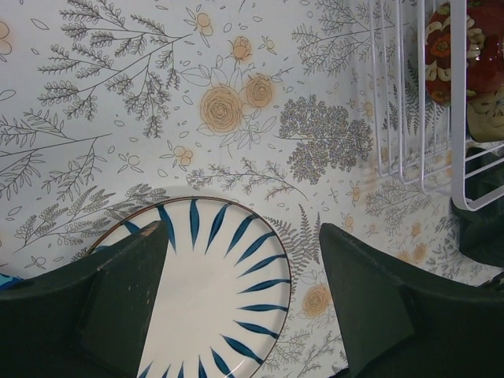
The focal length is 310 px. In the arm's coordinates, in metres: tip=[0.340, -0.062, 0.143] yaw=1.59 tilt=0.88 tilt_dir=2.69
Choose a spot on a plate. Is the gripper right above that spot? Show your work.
Plate: pixel (223, 299)
Going straight down, the gripper lands at: (175, 198)
Error right in the image ≈ 0.045 m
Error up in the image ≈ -0.099 m
Image right, in the arm's axes = (cos(yaw), sin(yaw)) = (cos(1.59), sin(1.59)) = (-0.019, 1.000)
Image up, in the arm's axes = (-sin(yaw), cos(yaw)) = (-1.000, -0.019)
Move = error right × image right + error up × image up = 0.045 × (-0.019, 1.000) + (-0.099) × (-1.000, -0.019) = (0.098, 0.047) m
New position = tip + move = (0.340, -0.062) + (0.098, 0.047) = (0.438, -0.015) m
Length of the move = √(0.098² + 0.047²) = 0.109 m
Lined up (within 0.02 m)? 0.109 ≥ 0.02, so no
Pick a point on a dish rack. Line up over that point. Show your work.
Dish rack: pixel (433, 157)
Going straight down, the gripper lands at: (175, 198)
Error right in the image ≈ 0.355 m
Error up in the image ≈ 0.035 m
Image right, in the arm's axes = (cos(yaw), sin(yaw)) = (cos(1.59), sin(1.59)) = (-0.019, 1.000)
Image up, in the arm's axes = (-sin(yaw), cos(yaw)) = (-1.000, -0.019)
Move = error right × image right + error up × image up = 0.355 × (-0.019, 1.000) + 0.035 × (-1.000, -0.019) = (-0.042, 0.354) m
New position = tip + move = (0.340, -0.062) + (-0.042, 0.354) = (0.298, 0.292) m
Length of the move = √((-0.042)² + 0.354²) = 0.356 m
Lined up already (within 0.02 m)? 0.356 ≥ 0.02, so no
